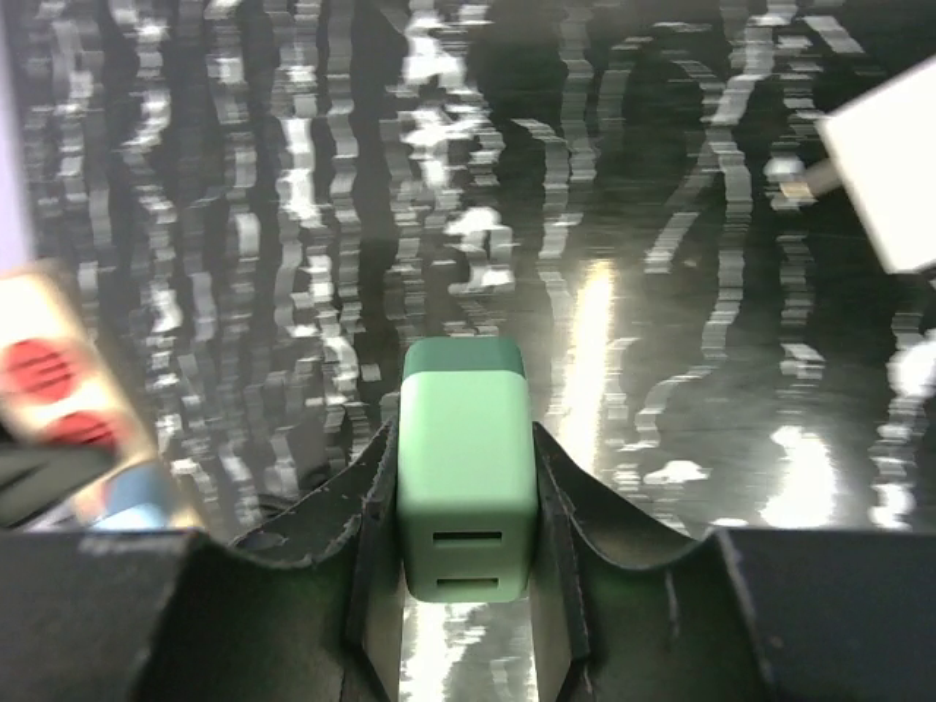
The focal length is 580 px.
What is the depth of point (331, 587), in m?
0.070
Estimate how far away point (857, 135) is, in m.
0.173
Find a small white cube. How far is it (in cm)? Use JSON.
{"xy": [879, 139], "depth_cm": 17.1}
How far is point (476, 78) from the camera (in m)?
0.270
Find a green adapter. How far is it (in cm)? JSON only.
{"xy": [465, 464], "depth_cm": 10.7}
